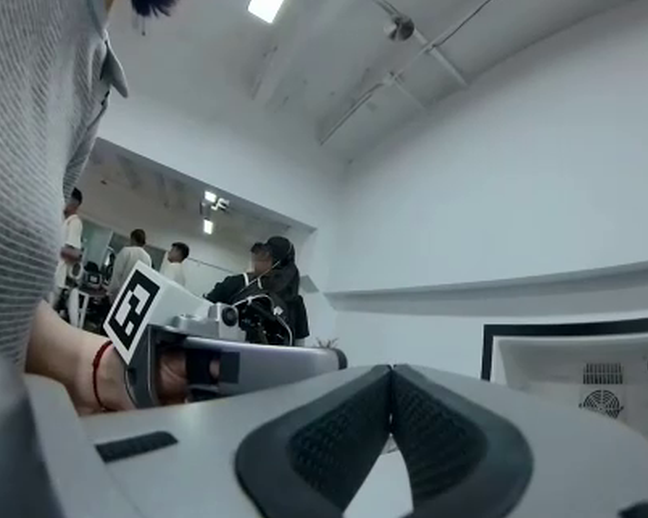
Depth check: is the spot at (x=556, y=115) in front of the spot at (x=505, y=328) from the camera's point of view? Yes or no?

No

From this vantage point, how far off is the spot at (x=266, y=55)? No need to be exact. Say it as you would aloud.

One hundred ninety-five centimetres

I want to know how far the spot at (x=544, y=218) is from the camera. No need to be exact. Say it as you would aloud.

Seventy-eight centimetres

